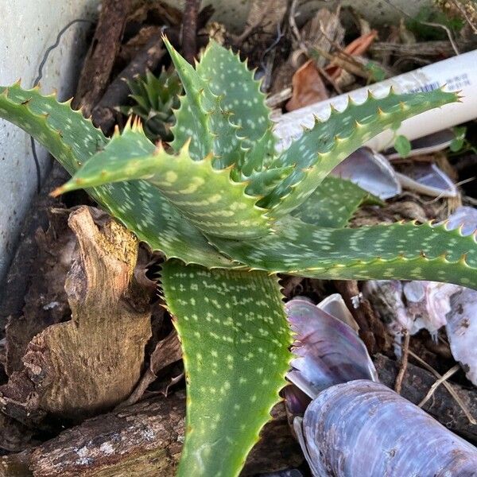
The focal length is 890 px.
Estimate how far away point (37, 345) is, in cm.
51.2
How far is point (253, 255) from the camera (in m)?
0.516
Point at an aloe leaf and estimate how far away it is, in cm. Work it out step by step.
Location: (176, 184)
Endpoints: (98, 153), (269, 220)
Size in pixels = √((269 - 98)² + (220 - 153)²) = 184 px
Real size ≈ 8.9 cm
Distance from the camera = focal length × real size / size in pixels = 890 × 8.9 / 184 = 43.0 cm
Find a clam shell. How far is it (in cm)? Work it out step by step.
Location: (324, 350)
Endpoints: (287, 303), (349, 380)
Size in pixels = √((349 - 287)² + (380 - 303)²) = 99 px
Real size ≈ 6.4 cm
Distance from the camera = focal length × real size / size in pixels = 890 × 6.4 / 99 = 57.5 cm
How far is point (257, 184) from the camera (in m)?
0.513
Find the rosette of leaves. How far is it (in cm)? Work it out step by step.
Location: (155, 102)
Endpoints: (153, 141), (155, 75)
Size in pixels = √((155 - 153)² + (141 - 75)²) = 66 px
Real size ≈ 4.9 cm
Distance from the camera = focal length × real size / size in pixels = 890 × 4.9 / 66 = 66.1 cm
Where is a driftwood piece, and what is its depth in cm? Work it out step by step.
Location: (42, 288)
Endpoints: (9, 375), (67, 211)
Size in pixels = √((67 - 9)² + (375 - 211)²) = 174 px
Real size ≈ 11.0 cm
Distance from the camera = focal length × real size / size in pixels = 890 × 11.0 / 174 = 56.3 cm
